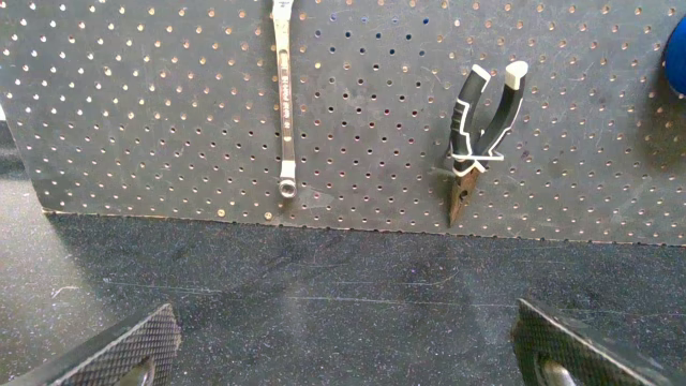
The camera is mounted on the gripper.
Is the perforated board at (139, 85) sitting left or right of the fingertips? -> left
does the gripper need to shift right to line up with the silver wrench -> no
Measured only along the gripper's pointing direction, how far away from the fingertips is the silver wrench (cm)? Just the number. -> 22.8
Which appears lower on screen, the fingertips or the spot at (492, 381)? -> the spot at (492, 381)
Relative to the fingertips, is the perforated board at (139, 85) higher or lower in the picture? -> higher
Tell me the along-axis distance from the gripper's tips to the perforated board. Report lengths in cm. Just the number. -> 25.1
